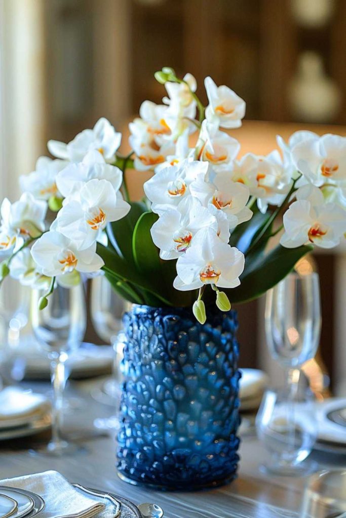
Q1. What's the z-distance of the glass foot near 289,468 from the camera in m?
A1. approximately 1.212 meters

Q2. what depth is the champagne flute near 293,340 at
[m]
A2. approximately 1.248 meters

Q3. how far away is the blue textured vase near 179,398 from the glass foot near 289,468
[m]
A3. approximately 0.174 meters

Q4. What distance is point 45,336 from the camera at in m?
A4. approximately 1.301 meters

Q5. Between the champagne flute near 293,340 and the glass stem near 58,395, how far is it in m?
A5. approximately 0.282 meters

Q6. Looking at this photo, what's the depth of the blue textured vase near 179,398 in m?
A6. approximately 1.124 meters

